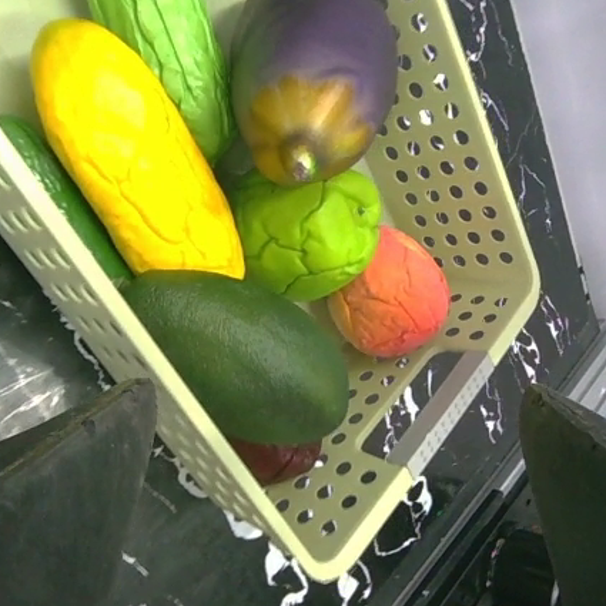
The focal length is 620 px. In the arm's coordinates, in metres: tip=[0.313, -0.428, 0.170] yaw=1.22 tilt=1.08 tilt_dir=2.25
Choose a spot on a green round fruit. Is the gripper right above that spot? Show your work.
Green round fruit: at (307, 224)
Spot straight below the gripper: (135, 367)
Offset right in the image ≈ 0.067 m
Offset up in the image ≈ 0.058 m
Image right, in the arm's axes = (cos(yaw), sin(yaw)) = (cos(1.22), sin(1.22)) = (0.344, 0.939)
Image up, in the arm's axes = (-sin(yaw), cos(yaw)) = (-0.939, 0.344)
Move = offset right × image right + offset up × image up = 0.067 × (0.344, 0.939) + 0.058 × (-0.939, 0.344) = (-0.031, 0.083) m
Target = tip + move = (0.313, -0.428) + (-0.031, 0.083) = (0.282, -0.345) m
Distance to move = √((-0.031)² + 0.083²) = 0.089 m
Lined up (within 0.02 m)? 0.089 ≥ 0.02, so no
